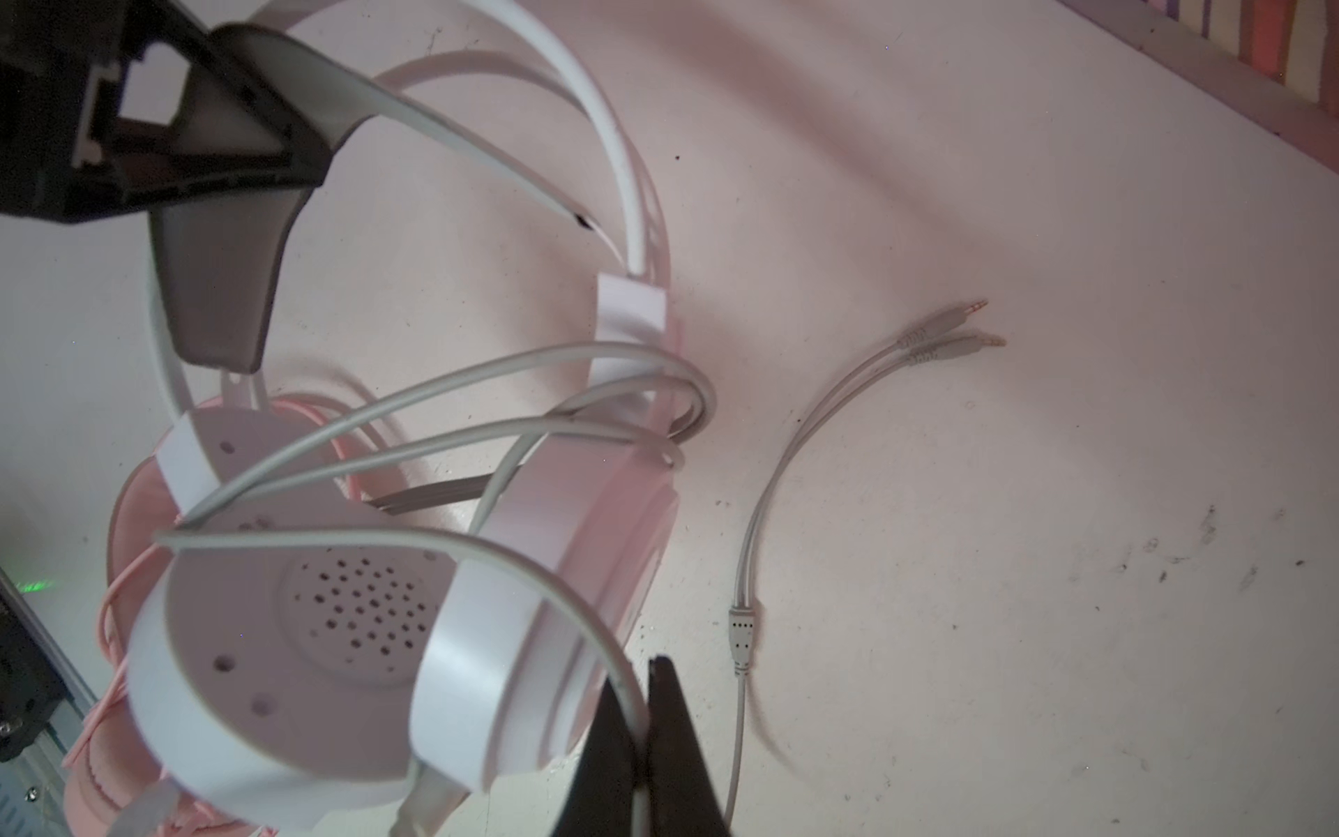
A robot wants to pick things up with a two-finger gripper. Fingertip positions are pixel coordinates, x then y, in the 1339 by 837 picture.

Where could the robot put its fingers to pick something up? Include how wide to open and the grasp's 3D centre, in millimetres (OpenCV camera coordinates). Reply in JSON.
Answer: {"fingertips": [[787, 378], [851, 455]], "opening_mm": 51, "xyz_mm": [95, 0, 255]}

